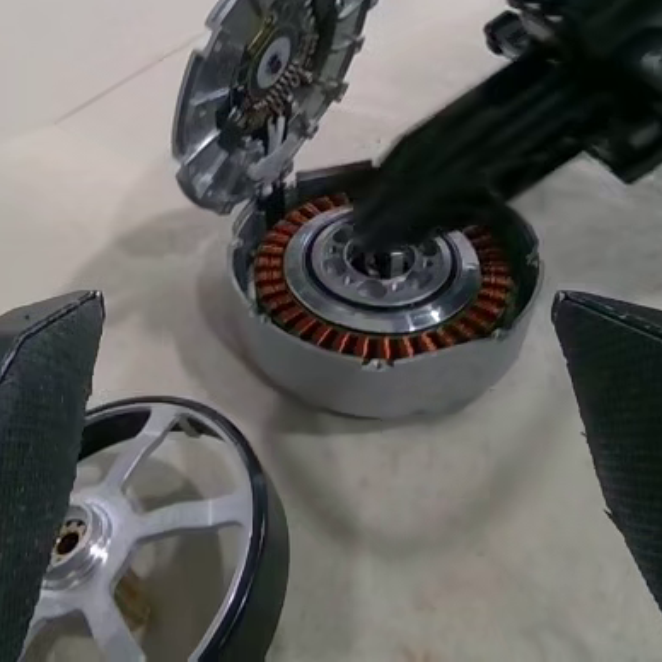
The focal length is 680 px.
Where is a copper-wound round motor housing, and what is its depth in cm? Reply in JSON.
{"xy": [345, 355], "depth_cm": 16.6}
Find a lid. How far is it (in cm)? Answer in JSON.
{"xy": [258, 91], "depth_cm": 18.0}
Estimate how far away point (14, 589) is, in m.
0.069
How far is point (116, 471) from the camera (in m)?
0.142
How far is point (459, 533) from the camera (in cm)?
15.1
